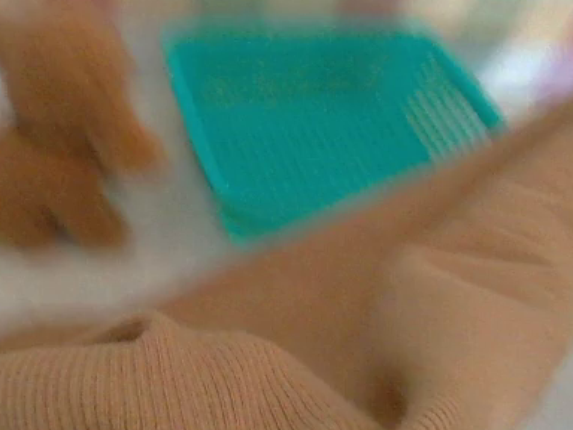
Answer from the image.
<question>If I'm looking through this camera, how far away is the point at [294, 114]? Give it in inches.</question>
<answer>29.4 inches</answer>
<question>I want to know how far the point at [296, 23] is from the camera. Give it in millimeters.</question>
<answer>738 millimeters</answer>
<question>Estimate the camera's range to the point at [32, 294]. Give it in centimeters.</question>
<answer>50.8 centimeters</answer>
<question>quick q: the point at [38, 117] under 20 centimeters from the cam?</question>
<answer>nope</answer>
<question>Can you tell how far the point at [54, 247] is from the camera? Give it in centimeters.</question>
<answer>54.1 centimeters</answer>
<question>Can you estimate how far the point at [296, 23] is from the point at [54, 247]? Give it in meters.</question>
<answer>0.407 meters</answer>
